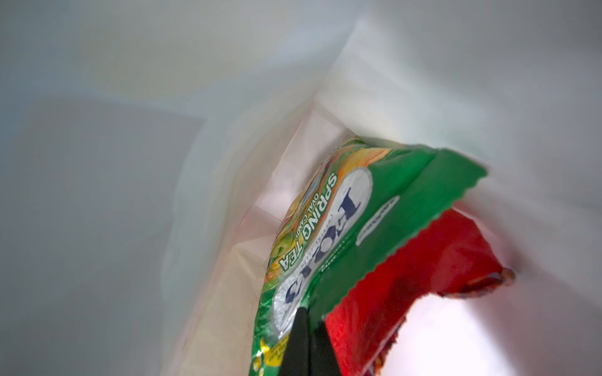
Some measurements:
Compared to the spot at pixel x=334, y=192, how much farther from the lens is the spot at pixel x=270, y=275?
0.034 metres
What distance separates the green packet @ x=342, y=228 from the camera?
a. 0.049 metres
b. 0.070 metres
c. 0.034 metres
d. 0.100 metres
d.
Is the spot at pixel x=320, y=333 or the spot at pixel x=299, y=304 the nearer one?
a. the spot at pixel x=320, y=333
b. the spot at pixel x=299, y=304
a.
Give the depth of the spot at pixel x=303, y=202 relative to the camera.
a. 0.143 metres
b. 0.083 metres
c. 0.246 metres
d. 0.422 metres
a.
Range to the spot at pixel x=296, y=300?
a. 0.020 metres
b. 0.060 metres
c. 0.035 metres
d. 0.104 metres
d.
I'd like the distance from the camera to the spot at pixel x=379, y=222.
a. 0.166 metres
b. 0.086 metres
b.
